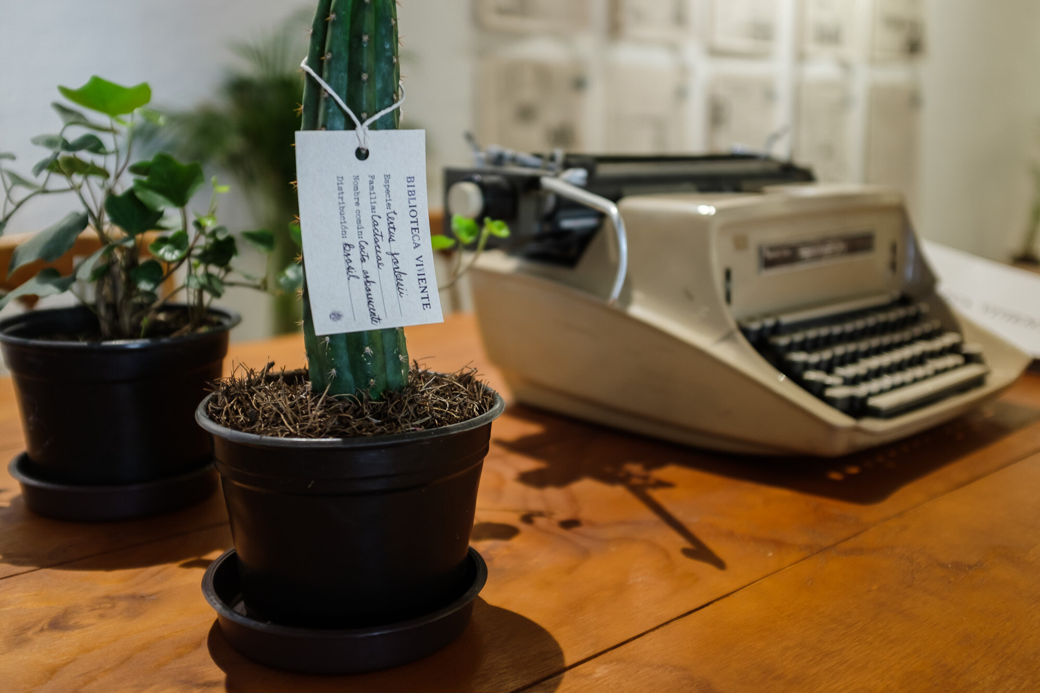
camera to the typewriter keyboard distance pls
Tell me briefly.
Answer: It's 95.1 cm away.
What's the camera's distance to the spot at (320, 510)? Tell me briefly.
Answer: Estimated at 54.2 cm.
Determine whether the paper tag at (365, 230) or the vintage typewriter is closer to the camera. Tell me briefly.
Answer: The paper tag.
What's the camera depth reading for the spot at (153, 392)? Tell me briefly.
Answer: About 72.1 cm from the camera.
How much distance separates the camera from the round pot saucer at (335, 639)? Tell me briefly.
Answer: About 54.6 cm from the camera.
